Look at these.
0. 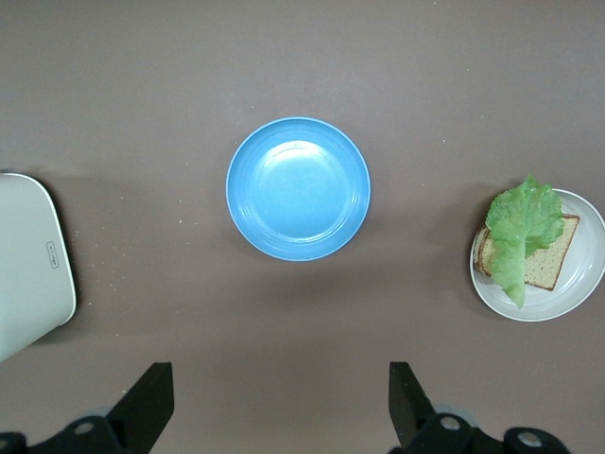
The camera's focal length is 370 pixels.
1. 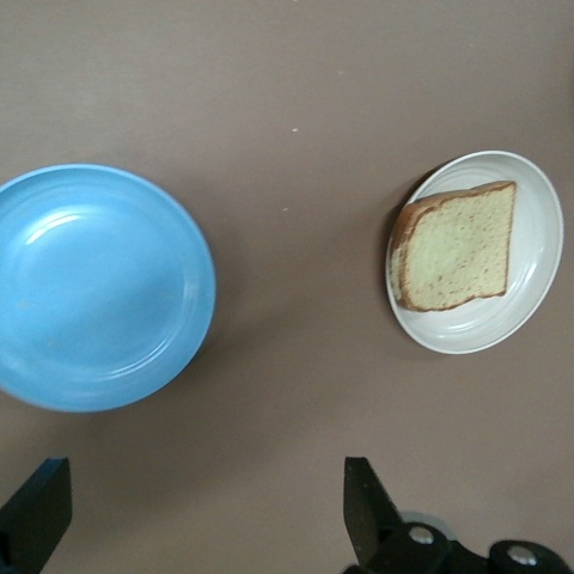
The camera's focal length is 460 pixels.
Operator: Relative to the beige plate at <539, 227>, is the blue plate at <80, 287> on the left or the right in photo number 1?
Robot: Left
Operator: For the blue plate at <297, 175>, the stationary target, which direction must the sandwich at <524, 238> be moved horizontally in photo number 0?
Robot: Left
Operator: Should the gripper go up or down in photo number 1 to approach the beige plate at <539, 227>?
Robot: Up
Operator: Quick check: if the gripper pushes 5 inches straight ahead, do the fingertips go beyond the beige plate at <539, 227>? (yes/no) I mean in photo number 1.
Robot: No
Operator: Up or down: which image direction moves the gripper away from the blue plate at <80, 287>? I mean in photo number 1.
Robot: Down
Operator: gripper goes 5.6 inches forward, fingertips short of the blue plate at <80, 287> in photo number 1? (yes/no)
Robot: Yes
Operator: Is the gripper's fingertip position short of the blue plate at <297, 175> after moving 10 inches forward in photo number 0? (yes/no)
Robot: Yes
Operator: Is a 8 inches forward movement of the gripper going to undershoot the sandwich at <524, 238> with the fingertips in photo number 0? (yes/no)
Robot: Yes
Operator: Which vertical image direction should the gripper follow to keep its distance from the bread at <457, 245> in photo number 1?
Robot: Down
